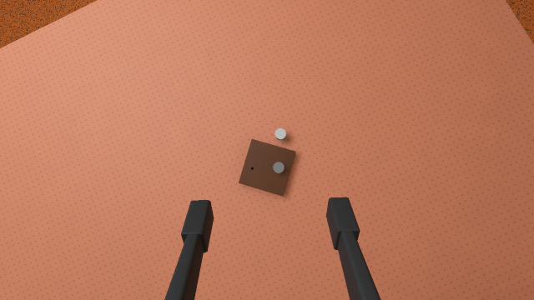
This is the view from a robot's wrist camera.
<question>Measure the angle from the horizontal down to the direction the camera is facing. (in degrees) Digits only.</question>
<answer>83</answer>
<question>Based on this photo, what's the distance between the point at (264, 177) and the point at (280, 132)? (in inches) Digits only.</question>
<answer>3</answer>
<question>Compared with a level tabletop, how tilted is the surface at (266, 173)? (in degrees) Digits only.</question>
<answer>0</answer>
